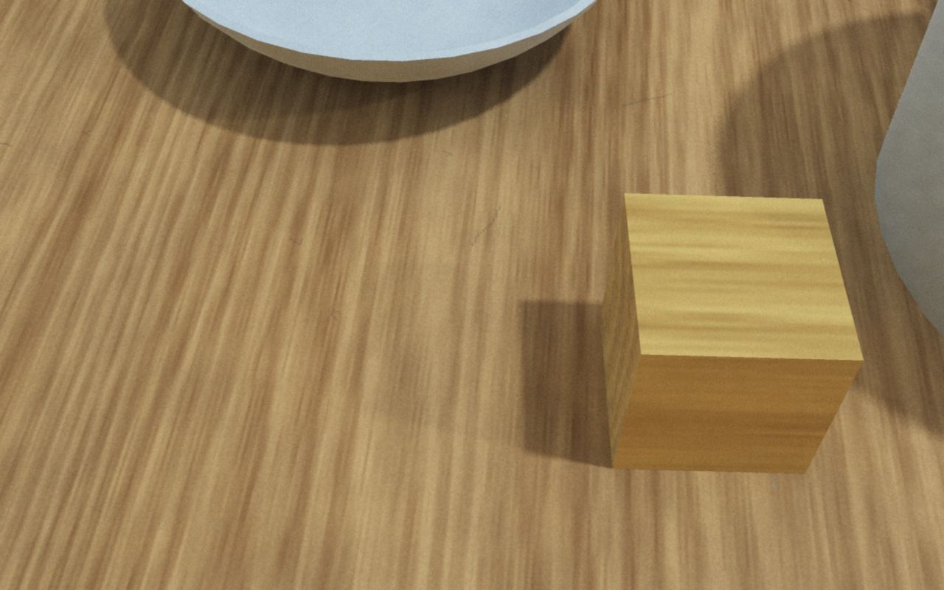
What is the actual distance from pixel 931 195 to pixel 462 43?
145 mm

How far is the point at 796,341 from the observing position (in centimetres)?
22.6

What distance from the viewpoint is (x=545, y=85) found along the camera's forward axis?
1.118ft

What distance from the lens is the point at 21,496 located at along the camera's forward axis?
24.8 centimetres

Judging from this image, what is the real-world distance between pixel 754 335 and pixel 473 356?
0.247 feet

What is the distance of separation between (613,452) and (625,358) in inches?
0.99

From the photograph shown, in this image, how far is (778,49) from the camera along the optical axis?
0.355m

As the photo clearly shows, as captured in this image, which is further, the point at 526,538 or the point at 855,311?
the point at 855,311

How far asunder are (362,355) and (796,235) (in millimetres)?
106

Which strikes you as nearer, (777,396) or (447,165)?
(777,396)

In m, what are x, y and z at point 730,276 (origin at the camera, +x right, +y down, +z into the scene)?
(0.054, -0.004, 0.236)

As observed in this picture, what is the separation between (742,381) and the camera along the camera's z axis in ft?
0.754

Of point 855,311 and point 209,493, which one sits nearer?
point 209,493

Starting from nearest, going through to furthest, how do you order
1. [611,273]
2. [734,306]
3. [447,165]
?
1. [734,306]
2. [611,273]
3. [447,165]

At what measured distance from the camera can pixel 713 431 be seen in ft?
0.802

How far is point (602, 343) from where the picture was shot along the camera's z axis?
28.0 centimetres

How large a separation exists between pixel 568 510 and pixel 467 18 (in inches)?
6.73

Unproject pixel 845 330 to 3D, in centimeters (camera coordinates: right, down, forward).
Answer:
(7.6, 0.7, 22.9)

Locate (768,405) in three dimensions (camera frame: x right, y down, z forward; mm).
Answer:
(62, 23, 237)

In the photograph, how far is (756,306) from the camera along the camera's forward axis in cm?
23.2

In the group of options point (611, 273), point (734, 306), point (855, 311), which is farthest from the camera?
point (855, 311)

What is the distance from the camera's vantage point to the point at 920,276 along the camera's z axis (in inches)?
11.32

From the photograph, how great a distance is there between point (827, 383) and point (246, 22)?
20.3 cm
